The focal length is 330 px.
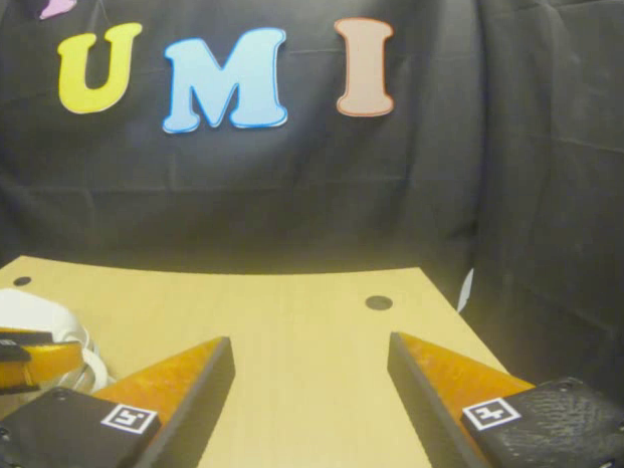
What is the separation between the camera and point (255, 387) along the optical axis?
392 millimetres

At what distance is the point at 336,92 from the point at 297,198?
32.8cm

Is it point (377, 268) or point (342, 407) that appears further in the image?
point (377, 268)

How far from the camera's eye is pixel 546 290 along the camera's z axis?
0.572m

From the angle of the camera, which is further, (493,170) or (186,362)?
(493,170)

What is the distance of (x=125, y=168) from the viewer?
761 mm

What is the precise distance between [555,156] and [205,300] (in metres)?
0.811

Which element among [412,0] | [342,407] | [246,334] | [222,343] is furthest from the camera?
[412,0]

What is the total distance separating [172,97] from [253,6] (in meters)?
0.373

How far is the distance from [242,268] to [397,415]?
2.064 ft

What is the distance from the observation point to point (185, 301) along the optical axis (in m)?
0.581

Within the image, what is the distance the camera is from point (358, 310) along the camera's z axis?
1.872 feet

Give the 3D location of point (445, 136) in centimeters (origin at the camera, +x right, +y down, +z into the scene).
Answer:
(36.1, -28.8, 76.0)

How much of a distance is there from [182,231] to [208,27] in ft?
2.142

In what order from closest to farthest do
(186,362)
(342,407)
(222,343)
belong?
(186,362)
(222,343)
(342,407)

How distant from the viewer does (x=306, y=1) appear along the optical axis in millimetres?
651

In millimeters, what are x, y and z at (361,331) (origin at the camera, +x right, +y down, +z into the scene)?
(82, 190, 512)

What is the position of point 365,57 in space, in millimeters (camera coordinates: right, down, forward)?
(143, -520, 707)

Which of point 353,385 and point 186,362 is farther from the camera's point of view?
point 353,385

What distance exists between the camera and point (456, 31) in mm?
651

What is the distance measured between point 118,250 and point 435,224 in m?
0.931

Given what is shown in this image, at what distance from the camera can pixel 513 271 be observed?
0.677 m

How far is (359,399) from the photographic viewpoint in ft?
1.216
